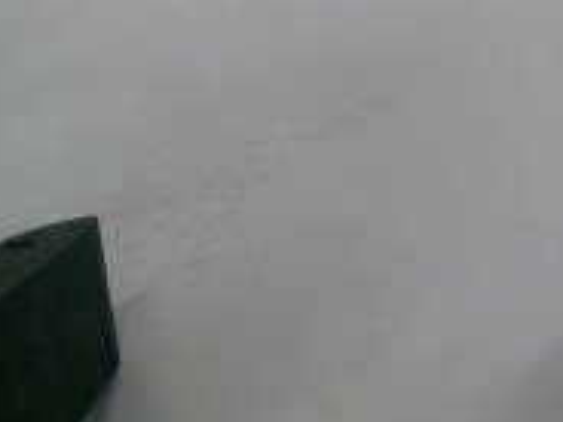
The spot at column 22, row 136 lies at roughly 0.126 m from the camera.
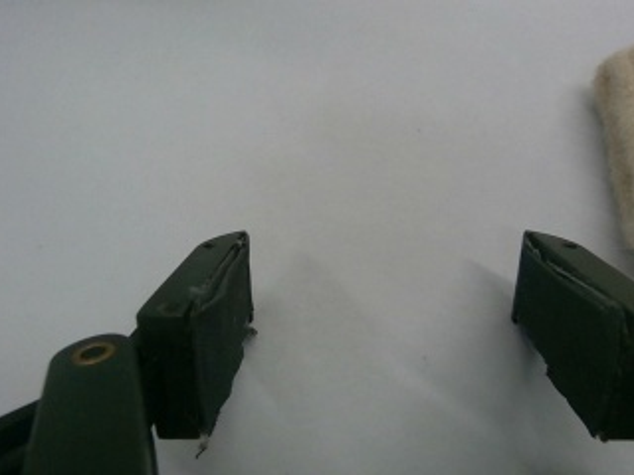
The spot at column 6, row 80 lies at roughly 0.164 m from the camera.
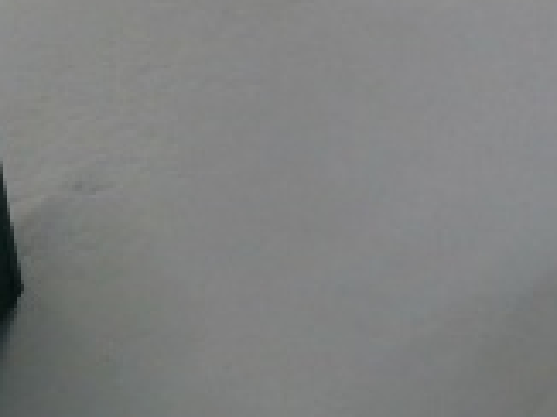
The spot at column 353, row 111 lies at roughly 0.108 m from the camera.
